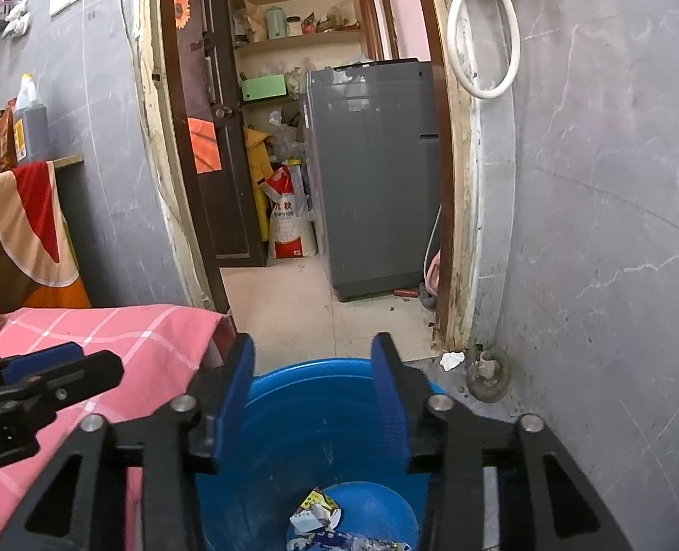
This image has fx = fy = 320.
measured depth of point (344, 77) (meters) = 0.85
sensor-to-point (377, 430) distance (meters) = 0.36
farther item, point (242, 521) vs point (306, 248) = point (306, 248)
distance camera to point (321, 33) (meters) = 1.44
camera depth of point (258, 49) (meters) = 1.47
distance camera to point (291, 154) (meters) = 1.55
